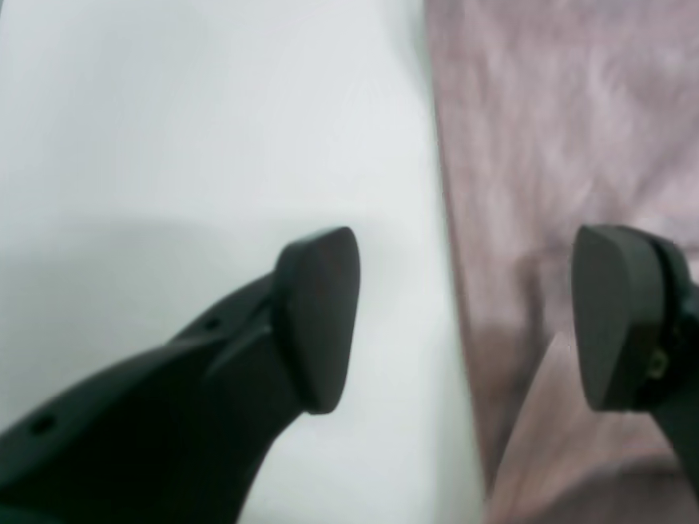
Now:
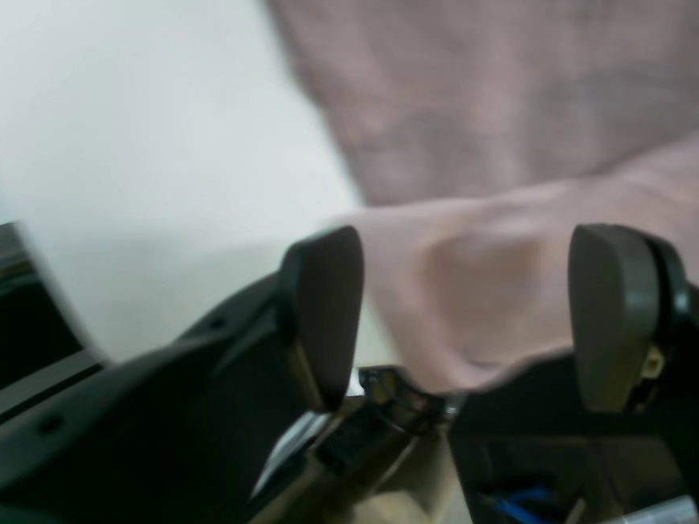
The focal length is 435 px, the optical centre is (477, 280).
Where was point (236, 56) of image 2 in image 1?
[346, 422]
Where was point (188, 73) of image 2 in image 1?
hidden
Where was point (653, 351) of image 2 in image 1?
on the gripper
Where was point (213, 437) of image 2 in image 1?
on the gripper
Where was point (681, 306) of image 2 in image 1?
on the gripper
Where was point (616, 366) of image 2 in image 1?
on the gripper
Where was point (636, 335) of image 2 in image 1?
on the gripper
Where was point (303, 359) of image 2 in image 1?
on the gripper
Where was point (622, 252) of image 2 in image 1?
on the gripper
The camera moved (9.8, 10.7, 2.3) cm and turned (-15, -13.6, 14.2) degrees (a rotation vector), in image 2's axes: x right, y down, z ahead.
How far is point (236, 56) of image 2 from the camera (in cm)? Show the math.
Match in image 1: (346, 422)
Lens distortion: small
Corrected for the turn = (346, 422) rotated by (15, 13.6, -14.2) degrees = (478, 314)
Shift in y = 314 − 56 = 258 px
Pixels from centre = 314 − 280 = 34 px
Depth = (focal length × move down − pixels from centre × move ahead) ÷ shift = (435 × 10.7 − 34 × 2.3) ÷ 258 = (4654.5 − 78.2) ÷ 258 = 4576.3 ÷ 258 = 17.7 cm
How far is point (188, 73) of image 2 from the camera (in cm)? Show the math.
Match in image 1: hidden, so can't triangulate
Depth ≈ 18.4 cm
